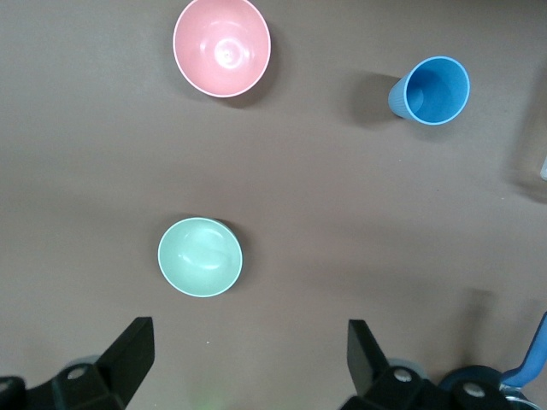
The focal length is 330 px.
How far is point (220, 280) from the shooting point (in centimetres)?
56.4

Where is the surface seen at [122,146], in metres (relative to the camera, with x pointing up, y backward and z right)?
(0.099, -0.541, -0.252)

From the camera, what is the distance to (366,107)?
1.708ft

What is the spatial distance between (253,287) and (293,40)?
0.416 m

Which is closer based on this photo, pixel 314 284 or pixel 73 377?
pixel 73 377

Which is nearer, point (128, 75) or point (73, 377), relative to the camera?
point (73, 377)

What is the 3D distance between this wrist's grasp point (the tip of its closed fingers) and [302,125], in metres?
0.414

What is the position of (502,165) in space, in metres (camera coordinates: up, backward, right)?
(0.068, -0.538, 0.373)

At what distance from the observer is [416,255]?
1.892ft

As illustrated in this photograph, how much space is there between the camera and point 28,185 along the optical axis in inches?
22.00

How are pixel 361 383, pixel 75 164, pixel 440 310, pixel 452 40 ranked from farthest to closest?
1. pixel 440 310
2. pixel 75 164
3. pixel 452 40
4. pixel 361 383

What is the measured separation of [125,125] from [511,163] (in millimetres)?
633

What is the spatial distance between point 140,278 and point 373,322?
0.435 meters

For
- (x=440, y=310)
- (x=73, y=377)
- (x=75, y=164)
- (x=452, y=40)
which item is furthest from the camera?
(x=440, y=310)

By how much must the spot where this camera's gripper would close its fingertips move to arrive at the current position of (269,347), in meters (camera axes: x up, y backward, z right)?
(-0.207, -0.461, -0.001)

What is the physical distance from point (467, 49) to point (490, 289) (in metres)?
0.411

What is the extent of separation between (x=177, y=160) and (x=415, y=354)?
1.849ft

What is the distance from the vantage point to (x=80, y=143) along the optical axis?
0.541 m

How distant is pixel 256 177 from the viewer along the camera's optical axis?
550 mm

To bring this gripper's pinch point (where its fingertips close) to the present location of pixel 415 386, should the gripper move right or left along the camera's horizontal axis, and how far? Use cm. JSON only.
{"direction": "right", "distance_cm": 5.3}

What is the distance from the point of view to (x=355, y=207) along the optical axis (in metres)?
0.558

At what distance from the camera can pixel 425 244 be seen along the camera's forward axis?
57.1 centimetres

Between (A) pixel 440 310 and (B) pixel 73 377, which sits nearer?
(B) pixel 73 377

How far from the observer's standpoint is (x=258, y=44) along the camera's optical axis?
1.549 ft

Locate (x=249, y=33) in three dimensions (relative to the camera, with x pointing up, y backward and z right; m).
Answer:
(0.250, -0.476, -0.037)

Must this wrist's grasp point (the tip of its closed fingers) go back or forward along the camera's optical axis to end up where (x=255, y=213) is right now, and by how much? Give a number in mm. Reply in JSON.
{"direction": "forward", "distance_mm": 401}

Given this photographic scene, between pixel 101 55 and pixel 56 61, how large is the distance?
2.84 inches
